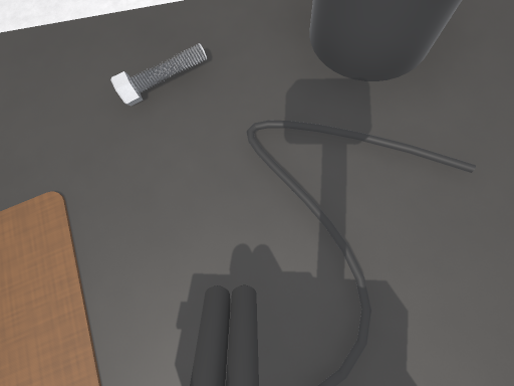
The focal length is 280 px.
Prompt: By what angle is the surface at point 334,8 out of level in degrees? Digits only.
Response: 90

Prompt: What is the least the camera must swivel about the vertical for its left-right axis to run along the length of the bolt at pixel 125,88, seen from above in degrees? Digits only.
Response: 29

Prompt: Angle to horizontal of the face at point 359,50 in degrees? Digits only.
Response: 90

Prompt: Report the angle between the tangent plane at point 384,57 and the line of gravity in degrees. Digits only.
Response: 0

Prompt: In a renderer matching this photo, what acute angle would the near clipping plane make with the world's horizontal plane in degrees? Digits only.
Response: 18

